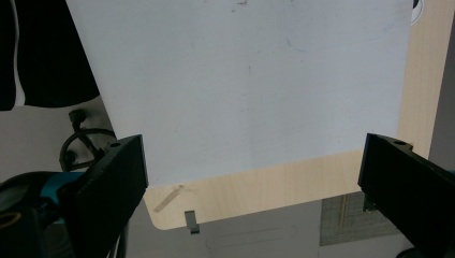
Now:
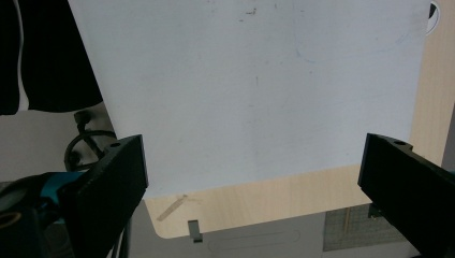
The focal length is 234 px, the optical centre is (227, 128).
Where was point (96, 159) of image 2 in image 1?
[91, 158]
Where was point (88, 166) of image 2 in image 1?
[84, 164]
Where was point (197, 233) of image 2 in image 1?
[194, 224]
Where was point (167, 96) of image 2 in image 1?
[162, 86]
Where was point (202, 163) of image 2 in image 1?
[197, 153]
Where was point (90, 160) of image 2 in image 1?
[86, 159]
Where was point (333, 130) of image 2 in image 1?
[324, 118]
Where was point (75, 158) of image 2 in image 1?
[71, 157]
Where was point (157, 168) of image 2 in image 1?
[153, 158]
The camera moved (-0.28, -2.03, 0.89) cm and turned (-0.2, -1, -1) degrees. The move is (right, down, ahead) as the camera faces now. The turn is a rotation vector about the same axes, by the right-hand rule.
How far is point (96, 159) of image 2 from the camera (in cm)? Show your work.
Same point in image 1: (91, 158)
Lens distortion: small
Without the rotation = (91, 158) rotated by (0.2, 1, 1) degrees = (96, 155)
Parallax in y = 155 - 159 = -4 px, too small to triangulate
Depth ≈ 106.2 cm
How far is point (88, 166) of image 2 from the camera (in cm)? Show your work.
Same point in image 1: (84, 164)
Lens distortion: small
Without the rotation = (84, 164) rotated by (0.2, 1, 1) degrees = (89, 160)
Parallax in y = 160 - 166 = -6 px, too small to triangulate
Depth ≈ 105.4 cm
